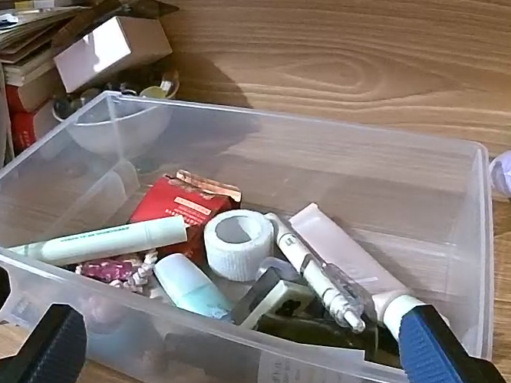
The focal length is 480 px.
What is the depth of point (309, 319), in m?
0.200
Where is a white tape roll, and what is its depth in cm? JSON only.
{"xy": [237, 239], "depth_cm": 28.3}
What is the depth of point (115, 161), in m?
0.346
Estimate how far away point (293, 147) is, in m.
0.290
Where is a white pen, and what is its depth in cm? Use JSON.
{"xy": [301, 257], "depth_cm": 24.0}
